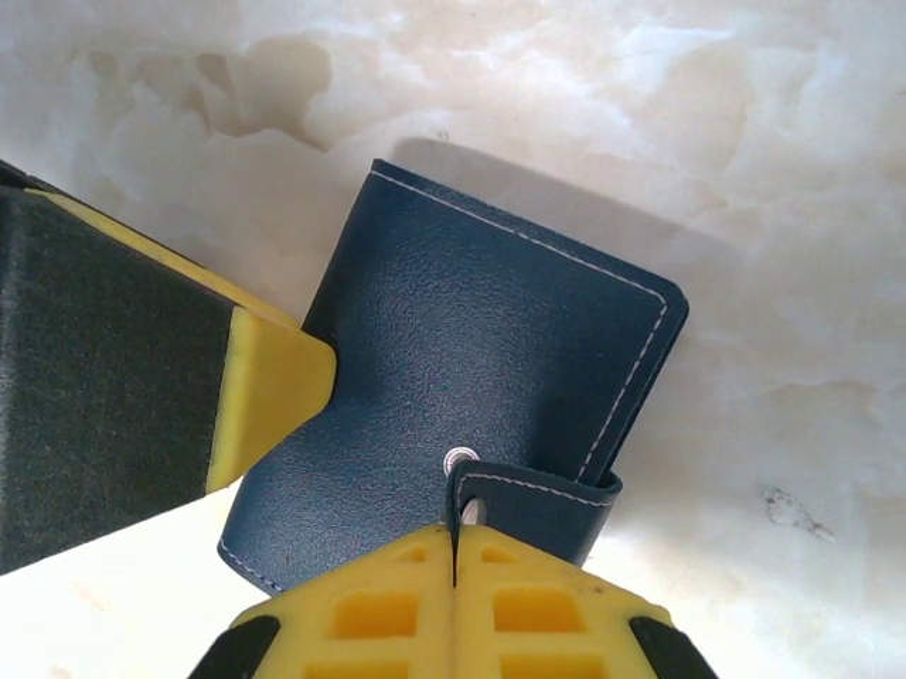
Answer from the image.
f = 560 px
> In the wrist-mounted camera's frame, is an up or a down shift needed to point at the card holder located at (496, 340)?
Go up.
